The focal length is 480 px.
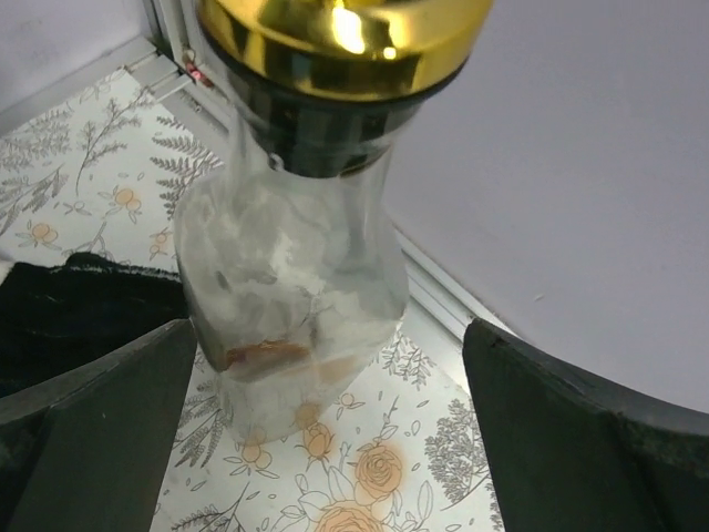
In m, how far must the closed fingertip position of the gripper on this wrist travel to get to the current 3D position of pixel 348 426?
0.155

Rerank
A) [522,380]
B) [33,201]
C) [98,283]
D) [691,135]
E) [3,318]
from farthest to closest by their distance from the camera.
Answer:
[33,201] → [98,283] → [3,318] → [691,135] → [522,380]

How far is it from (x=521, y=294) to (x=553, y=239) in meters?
0.058

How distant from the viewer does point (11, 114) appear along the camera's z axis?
35.0 centimetres

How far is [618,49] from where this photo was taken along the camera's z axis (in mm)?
192

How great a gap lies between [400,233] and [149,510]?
274mm

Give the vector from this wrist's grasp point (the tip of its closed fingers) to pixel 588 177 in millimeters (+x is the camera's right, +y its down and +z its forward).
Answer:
(122, -63, 88)

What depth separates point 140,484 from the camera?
10.6 centimetres

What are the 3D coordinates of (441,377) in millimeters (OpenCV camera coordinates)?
(54, 70, 305)

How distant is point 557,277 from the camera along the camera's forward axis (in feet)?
0.961

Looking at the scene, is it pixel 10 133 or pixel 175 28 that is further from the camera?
pixel 175 28

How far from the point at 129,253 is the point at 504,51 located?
0.251 m

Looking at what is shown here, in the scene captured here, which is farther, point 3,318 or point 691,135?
point 3,318

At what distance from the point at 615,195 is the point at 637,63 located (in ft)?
0.209

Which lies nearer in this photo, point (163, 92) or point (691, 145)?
point (691, 145)

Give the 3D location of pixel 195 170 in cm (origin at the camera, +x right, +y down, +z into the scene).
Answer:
(-11.6, -7.0, 34.3)

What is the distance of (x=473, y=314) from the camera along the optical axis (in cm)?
33.8

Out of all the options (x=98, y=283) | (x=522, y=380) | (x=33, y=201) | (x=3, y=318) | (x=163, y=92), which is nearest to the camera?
(x=522, y=380)

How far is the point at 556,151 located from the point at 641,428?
0.651ft

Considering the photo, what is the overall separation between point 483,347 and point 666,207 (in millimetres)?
146

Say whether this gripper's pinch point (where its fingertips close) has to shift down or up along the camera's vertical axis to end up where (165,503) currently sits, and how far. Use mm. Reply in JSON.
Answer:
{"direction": "down", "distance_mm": 110}

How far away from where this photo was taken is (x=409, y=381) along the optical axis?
0.987 ft

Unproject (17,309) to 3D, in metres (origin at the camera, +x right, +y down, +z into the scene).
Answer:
(-0.177, 0.023, 0.240)

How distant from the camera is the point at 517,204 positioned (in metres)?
0.278

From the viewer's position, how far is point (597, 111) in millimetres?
213

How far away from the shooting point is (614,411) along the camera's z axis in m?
0.078

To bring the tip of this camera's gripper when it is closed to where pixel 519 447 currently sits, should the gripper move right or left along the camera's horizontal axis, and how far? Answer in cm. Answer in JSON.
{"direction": "right", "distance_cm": 4.5}
